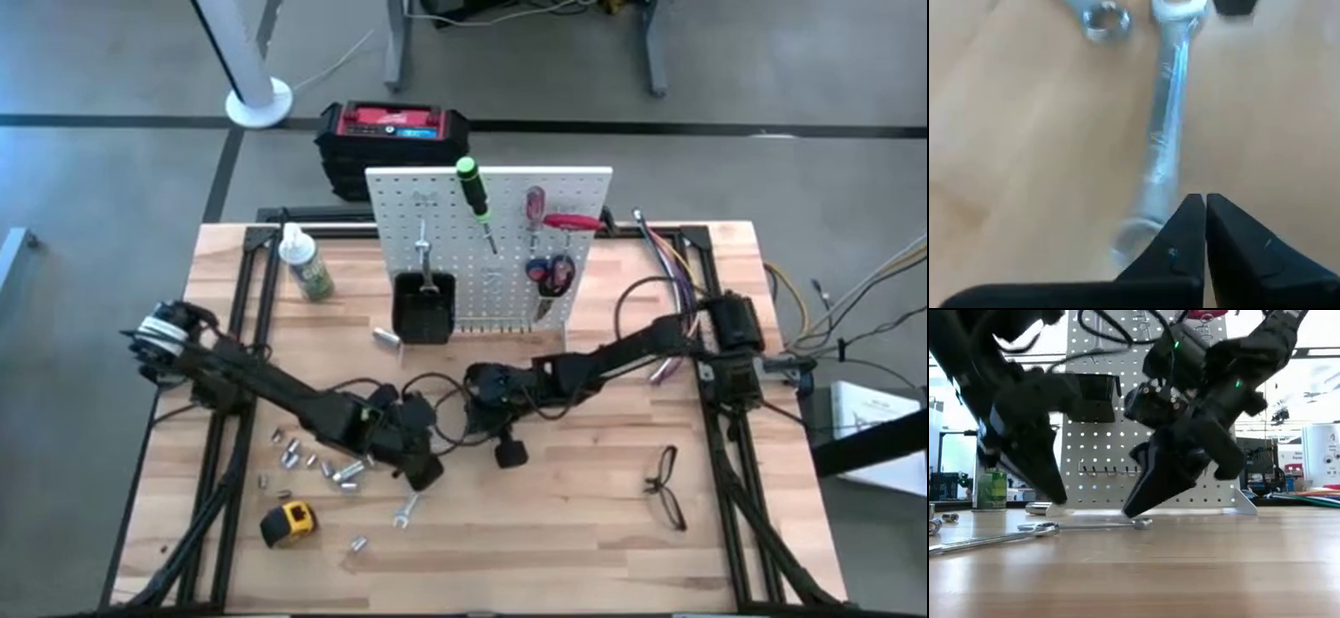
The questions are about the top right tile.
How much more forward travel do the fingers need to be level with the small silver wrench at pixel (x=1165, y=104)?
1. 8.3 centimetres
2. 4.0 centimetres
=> 2
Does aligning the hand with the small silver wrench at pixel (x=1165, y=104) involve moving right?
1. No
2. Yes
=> 1
